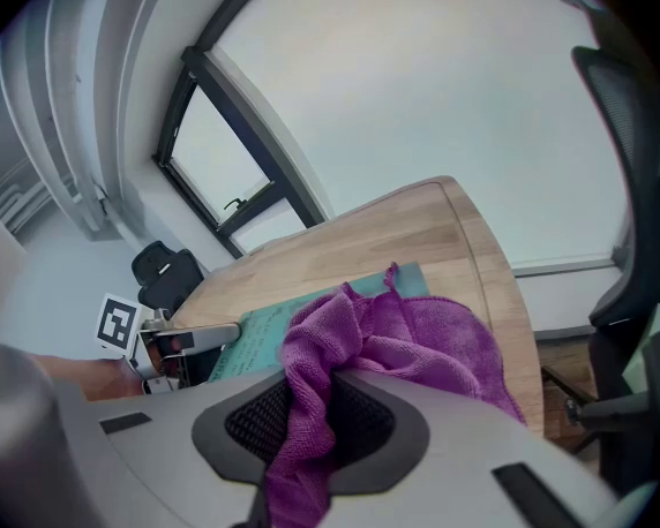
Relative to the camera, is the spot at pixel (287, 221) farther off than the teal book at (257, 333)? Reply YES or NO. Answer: YES
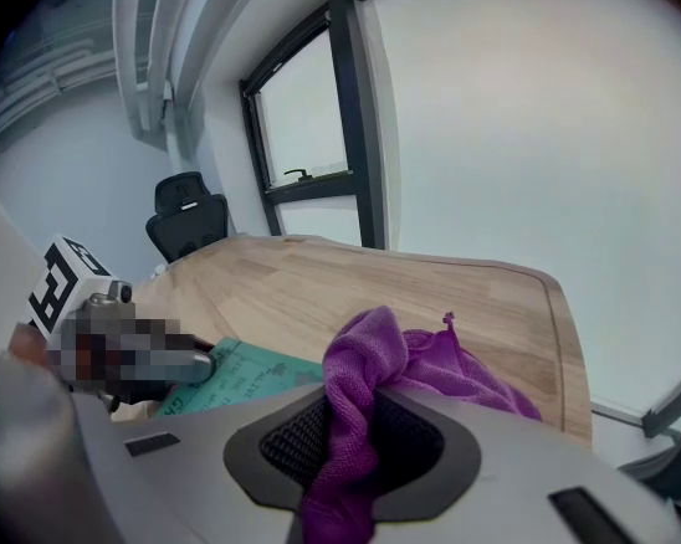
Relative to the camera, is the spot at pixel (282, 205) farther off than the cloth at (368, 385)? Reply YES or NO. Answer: YES
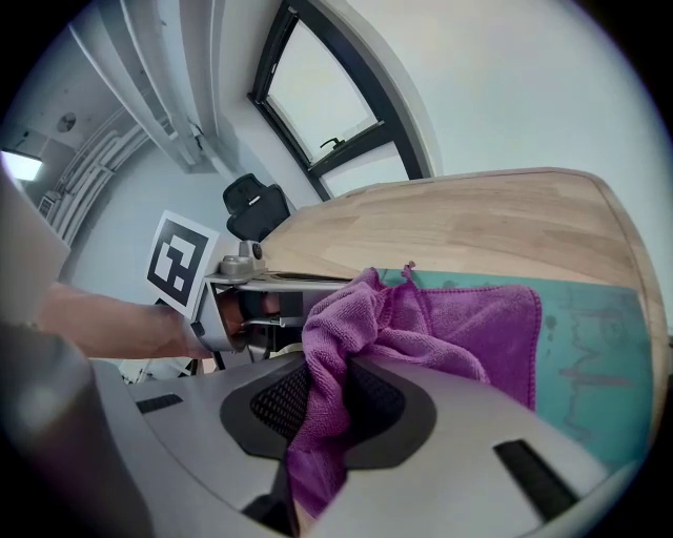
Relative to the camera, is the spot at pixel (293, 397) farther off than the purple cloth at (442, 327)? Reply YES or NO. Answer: NO
